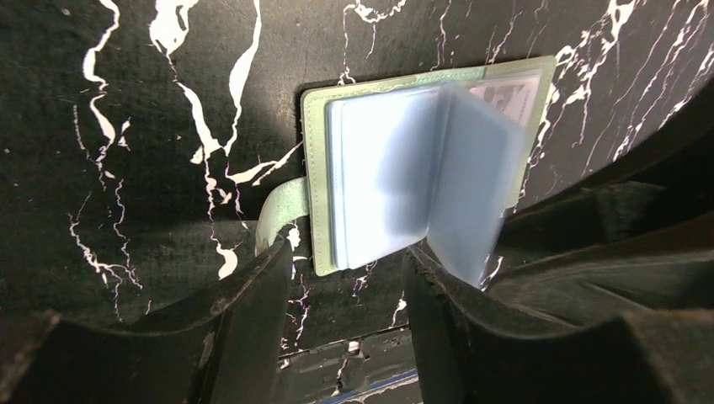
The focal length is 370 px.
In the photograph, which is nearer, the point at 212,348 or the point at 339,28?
the point at 212,348

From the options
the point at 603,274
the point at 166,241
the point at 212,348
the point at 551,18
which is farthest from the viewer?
the point at 551,18

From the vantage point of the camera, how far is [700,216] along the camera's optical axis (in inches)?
4.72

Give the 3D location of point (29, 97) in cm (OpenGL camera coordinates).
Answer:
(-10.1, 3.4, -11.3)

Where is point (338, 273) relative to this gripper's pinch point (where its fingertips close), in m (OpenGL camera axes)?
(-0.005, -0.024, -0.071)

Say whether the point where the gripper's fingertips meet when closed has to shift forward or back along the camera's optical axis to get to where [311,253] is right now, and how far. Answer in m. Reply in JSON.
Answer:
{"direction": "forward", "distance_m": 0.053}

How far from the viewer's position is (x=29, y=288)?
0.141 meters

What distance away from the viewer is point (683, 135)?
14.1cm

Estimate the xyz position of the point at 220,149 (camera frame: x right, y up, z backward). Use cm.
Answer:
(-5.4, 2.3, -15.0)

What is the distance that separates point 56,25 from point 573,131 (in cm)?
29.8

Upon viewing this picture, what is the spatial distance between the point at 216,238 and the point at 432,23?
141 millimetres

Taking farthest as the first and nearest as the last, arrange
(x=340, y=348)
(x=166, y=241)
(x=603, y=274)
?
1. (x=340, y=348)
2. (x=166, y=241)
3. (x=603, y=274)

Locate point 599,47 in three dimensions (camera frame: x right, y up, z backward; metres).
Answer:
(0.162, 0.103, -0.233)

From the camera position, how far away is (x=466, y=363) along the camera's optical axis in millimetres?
70

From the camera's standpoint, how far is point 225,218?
166 mm

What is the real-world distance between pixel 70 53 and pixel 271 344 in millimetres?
111

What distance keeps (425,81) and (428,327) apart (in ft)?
0.407

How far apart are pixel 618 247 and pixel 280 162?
13.8 centimetres

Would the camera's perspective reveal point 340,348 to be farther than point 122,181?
Yes

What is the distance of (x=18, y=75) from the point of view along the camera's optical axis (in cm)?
11.0

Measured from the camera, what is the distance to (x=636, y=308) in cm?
13.9

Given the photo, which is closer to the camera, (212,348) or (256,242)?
(212,348)

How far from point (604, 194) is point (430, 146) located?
3.22 inches

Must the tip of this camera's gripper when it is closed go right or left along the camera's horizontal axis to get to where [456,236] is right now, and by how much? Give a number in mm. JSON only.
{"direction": "right", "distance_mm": 60}

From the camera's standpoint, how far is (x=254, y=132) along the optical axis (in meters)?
0.153

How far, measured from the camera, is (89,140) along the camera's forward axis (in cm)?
12.7

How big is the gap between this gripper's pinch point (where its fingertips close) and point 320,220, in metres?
0.038
